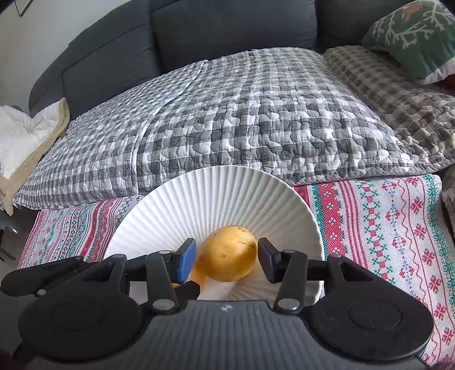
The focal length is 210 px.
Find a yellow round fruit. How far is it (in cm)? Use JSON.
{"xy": [228, 256], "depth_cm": 13.5}
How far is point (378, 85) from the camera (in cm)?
26.2
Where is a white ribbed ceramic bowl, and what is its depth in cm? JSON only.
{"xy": [201, 201], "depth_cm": 22.2}
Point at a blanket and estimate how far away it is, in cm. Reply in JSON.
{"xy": [283, 112], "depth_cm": 23.7}
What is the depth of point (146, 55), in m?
0.623
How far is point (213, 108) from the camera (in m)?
0.290
